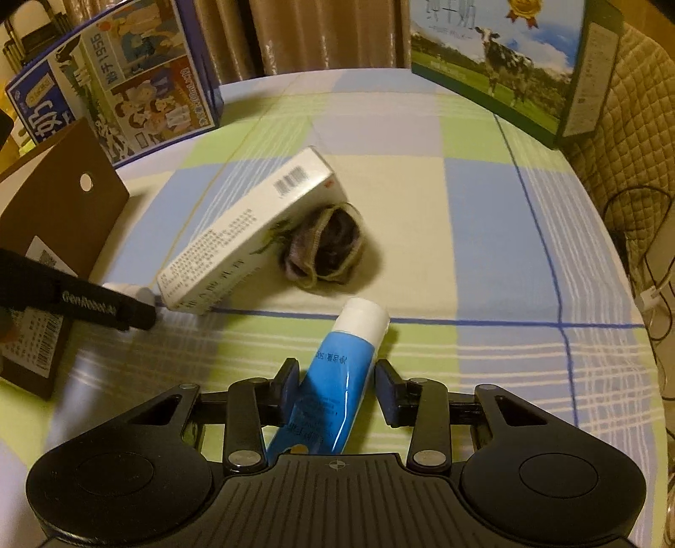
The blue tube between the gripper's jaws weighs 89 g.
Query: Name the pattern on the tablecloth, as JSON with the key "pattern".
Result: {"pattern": "plaid"}
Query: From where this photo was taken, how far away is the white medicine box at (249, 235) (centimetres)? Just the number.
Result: 16.6
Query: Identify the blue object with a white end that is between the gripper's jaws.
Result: a squeeze tube
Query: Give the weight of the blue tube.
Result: 89 g
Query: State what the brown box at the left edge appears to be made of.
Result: cardboard
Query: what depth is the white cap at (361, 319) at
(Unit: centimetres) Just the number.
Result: 14.4
